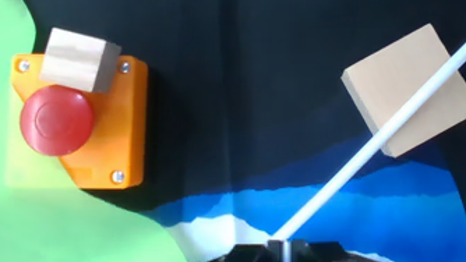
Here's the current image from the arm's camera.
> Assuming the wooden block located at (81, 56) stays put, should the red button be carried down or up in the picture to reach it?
up
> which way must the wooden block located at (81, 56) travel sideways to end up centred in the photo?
right
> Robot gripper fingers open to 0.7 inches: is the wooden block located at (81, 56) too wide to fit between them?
yes
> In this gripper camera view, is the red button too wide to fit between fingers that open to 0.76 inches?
yes
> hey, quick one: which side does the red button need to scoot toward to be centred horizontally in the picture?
right
